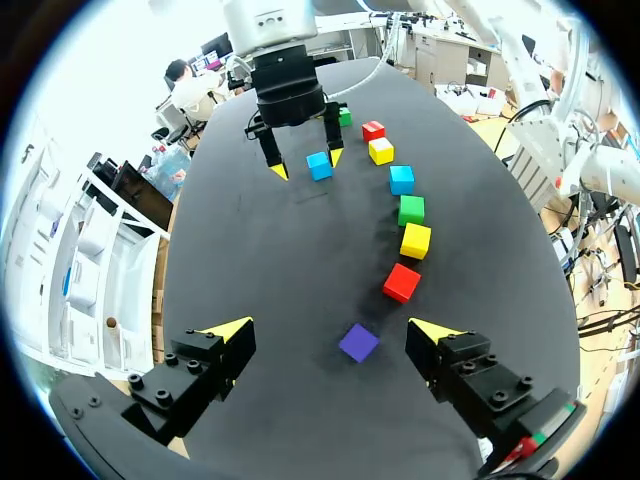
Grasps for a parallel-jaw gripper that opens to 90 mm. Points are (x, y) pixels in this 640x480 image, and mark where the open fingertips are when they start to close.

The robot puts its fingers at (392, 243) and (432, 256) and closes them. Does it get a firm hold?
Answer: Yes

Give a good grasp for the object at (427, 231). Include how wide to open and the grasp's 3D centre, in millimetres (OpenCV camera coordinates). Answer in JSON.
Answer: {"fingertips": [[394, 239], [433, 250]], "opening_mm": 52, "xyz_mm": [104, 0, 244]}

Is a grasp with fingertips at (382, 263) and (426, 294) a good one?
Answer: Yes

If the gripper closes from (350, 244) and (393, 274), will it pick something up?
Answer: No

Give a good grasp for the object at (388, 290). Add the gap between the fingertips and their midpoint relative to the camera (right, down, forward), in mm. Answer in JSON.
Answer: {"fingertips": [[380, 275], [419, 297]], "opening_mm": 53, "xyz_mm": [80, 47, 228]}

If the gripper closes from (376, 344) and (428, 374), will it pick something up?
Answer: No

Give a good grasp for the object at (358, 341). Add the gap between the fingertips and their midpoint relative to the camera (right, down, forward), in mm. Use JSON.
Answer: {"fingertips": [[341, 327], [378, 357]], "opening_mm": 52, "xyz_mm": [33, 106, 210]}

